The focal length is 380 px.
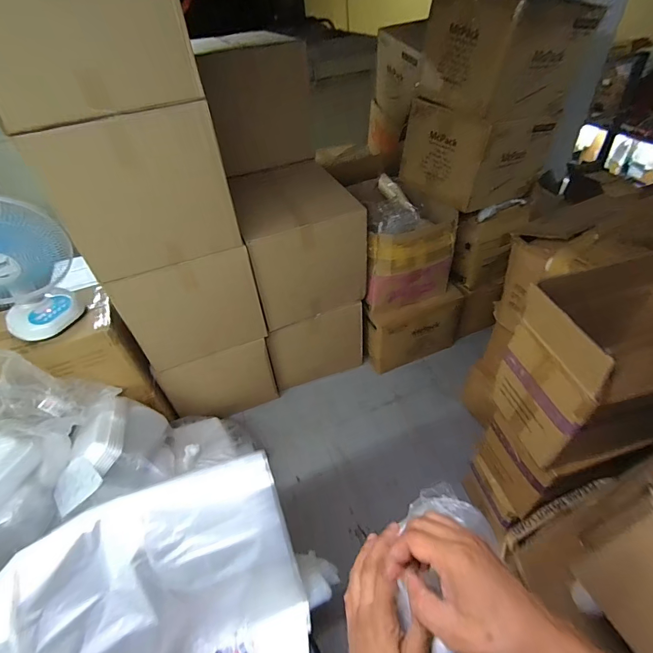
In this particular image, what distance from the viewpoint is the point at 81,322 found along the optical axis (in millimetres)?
1292

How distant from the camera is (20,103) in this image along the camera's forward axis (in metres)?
0.801

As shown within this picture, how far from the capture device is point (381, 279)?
5.258ft

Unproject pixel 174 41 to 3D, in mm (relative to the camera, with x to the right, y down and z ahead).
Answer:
(-338, -634, 840)

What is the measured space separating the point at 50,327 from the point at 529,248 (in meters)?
1.498

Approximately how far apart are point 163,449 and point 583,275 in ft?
4.601

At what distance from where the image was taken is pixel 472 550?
0.959 ft

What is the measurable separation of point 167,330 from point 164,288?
0.584ft

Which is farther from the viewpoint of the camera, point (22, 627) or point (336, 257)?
point (336, 257)

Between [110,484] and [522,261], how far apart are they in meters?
1.429

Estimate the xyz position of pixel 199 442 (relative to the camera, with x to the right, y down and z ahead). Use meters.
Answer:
(-0.480, 0.438, 1.431)

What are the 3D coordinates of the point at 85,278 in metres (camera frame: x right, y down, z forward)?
(-0.823, -0.163, 1.287)

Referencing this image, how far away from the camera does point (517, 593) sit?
0.279 meters

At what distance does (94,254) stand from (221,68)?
3.801ft

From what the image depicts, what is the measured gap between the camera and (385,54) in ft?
6.319

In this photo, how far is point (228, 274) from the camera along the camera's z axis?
129.0cm

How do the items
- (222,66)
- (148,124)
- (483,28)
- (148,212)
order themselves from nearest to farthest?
(148,124), (148,212), (483,28), (222,66)

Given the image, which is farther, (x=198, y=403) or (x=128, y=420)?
(x=198, y=403)

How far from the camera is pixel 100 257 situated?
1.097 meters

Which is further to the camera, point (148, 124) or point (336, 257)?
point (336, 257)

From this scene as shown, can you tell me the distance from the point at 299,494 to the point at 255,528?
0.873 m

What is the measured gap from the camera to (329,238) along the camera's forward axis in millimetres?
1374

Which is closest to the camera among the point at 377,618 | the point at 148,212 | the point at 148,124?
the point at 377,618
